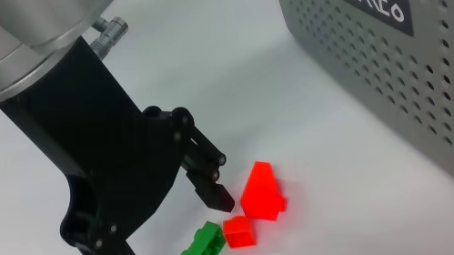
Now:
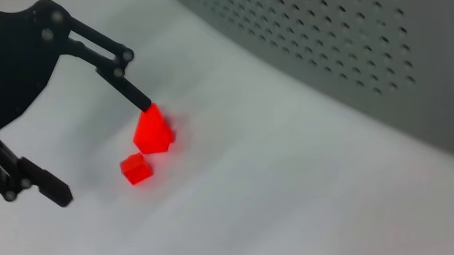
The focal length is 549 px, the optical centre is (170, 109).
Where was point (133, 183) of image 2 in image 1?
[233, 246]
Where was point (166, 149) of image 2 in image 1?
[274, 218]
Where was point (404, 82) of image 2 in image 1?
out of view
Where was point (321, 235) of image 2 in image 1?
out of view
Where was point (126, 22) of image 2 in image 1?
[241, 61]
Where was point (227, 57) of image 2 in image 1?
[358, 126]
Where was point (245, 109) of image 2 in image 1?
[375, 192]
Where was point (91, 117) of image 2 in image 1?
hidden
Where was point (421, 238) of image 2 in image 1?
out of view
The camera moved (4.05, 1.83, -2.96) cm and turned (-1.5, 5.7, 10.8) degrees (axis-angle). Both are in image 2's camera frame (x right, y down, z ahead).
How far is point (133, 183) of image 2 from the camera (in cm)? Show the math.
In image 1: (233, 246)
Lens distortion: small
Without the rotation = (233, 246) rotated by (1.5, -5.7, -10.8) degrees = (201, 221)
Shift in x = 201 - 133 = 68 px
Pixels from centre = 201 - 170 = 31 px
Depth = (focal length * move right - pixels from centre * move ahead) / shift = (549 * 4.05 - 31 * (-2.96)) / 68 = (2223.45 - (-91.76)) / 68 = 2315.21 / 68 = 34.0 cm
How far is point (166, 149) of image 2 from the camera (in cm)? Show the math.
In image 1: (274, 218)
Lens distortion: small
Without the rotation = (274, 218) rotated by (1.5, -5.7, -10.8) degrees = (235, 186)
Shift in x = 235 - 166 = 69 px
Pixels from centre = 235 - 170 = 65 px
Depth = (focal length * move right - pixels from centre * move ahead) / shift = (549 * 4.05 - 65 * (-2.96)) / 69 = (2223.45 - (-192.4)) / 69 = 2415.85 / 69 = 35.0 cm
